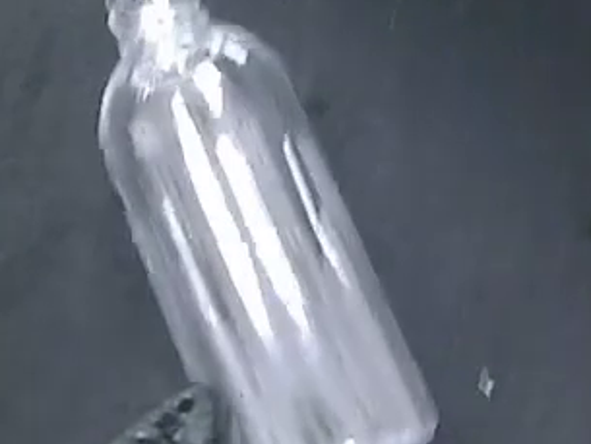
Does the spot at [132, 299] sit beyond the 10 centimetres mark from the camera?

yep

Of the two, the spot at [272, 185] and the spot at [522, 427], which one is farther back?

spot at [522, 427]

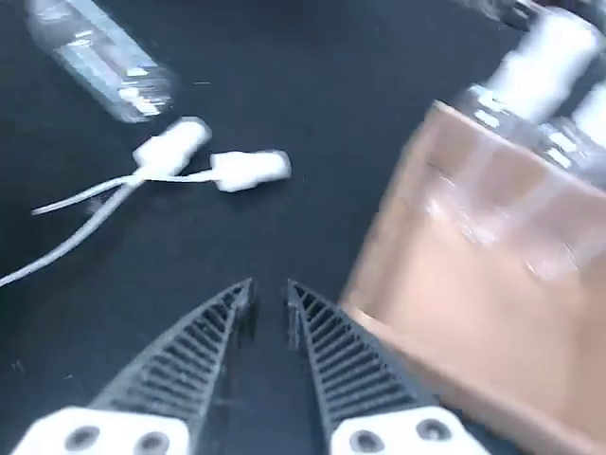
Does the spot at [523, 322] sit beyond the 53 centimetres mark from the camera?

nope

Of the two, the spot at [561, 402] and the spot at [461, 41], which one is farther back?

spot at [461, 41]

